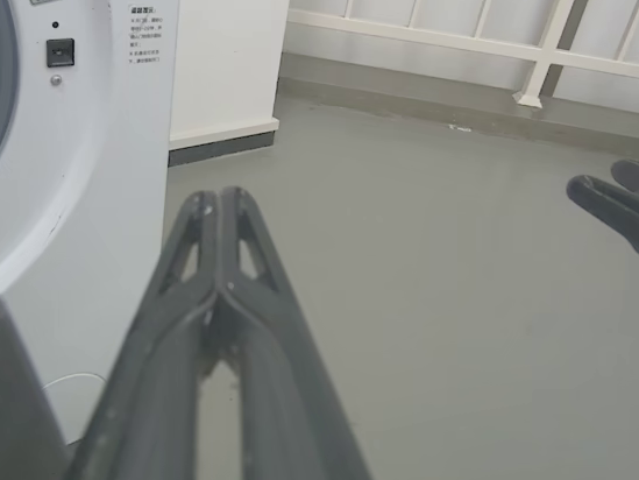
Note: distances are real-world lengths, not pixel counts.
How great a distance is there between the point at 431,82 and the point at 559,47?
1.298ft

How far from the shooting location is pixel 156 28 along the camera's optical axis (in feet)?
1.434

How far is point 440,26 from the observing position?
1894mm

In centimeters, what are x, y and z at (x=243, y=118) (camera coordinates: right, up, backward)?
(-18.4, 29.5, -136.1)

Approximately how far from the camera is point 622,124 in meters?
1.878

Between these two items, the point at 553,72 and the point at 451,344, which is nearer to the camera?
the point at 451,344

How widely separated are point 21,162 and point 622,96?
6.307 feet

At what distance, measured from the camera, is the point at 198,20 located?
1122mm

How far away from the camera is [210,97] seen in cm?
125.6

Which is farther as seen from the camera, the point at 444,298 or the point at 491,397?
the point at 444,298

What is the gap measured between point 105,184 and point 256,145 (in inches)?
37.88

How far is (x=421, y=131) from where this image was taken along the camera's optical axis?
173.8 cm

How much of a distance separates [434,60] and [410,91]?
157 millimetres

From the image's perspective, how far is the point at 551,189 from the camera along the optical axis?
5.084ft

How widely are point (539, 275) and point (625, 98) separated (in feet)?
3.350

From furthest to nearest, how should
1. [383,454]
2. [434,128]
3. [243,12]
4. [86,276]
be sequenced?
[434,128] → [243,12] → [383,454] → [86,276]

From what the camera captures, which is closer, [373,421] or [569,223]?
[373,421]

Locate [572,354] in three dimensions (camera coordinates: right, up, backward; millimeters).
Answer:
(402, -182, -1019)

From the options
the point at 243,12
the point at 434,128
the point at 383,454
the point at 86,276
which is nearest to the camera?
the point at 86,276

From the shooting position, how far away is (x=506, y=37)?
6.150 feet

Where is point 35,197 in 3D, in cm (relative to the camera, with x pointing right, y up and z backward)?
(-24.4, 3.5, -46.3)

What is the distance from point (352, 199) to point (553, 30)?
0.979 m

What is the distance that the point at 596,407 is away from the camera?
0.932 metres
